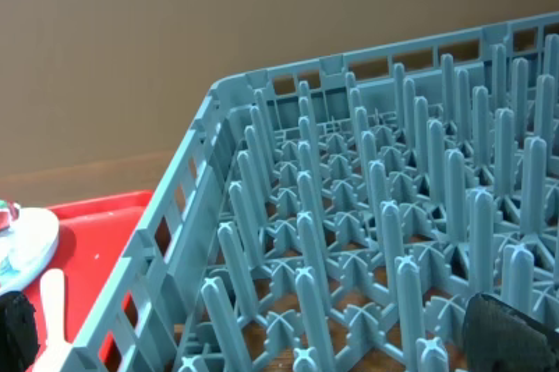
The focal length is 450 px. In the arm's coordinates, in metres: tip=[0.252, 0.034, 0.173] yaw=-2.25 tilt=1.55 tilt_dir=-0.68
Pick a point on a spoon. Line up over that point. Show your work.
Spoon: pixel (49, 311)
Spot straight below the gripper: below the picture
Error right in the picture ≈ -0.222 m
Error up in the picture ≈ 0.224 m
Picture right, in the arm's axes = (cos(yaw), sin(yaw)) = (cos(-2.25), sin(-2.25)) = (-0.628, -0.778)
Picture up, in the arm's axes = (-sin(yaw), cos(yaw)) = (0.778, -0.628)
Move = error right × picture right + error up × picture up = -0.222 × (-0.628, -0.778) + 0.224 × (0.778, -0.628) = (0.314, 0.032) m
New position = tip + move = (0.252, 0.034) + (0.314, 0.032) = (0.566, 0.066) m
Distance to move = √(0.314² + 0.032²) = 0.316 m
Lined up already (within 0.02 m)? 0.316 ≥ 0.02, so no
